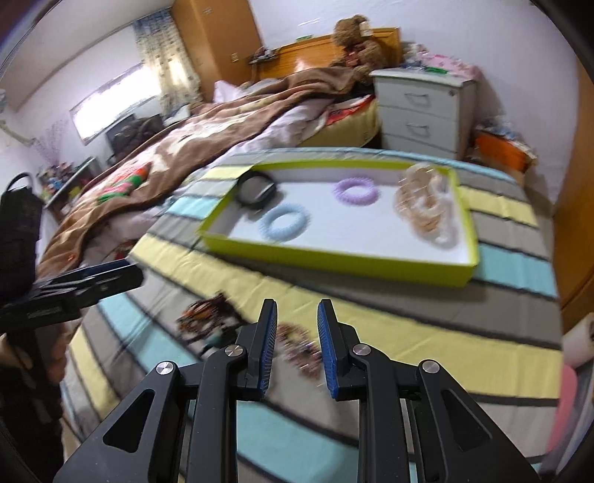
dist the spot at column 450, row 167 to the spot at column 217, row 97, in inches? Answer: 82.4
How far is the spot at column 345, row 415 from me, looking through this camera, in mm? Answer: 123
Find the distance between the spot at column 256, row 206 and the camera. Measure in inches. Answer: 10.9
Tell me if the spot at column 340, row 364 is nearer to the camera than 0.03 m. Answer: No
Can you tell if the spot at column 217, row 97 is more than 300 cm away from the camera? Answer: No
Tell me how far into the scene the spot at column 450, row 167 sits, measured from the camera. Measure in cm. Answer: 27.2
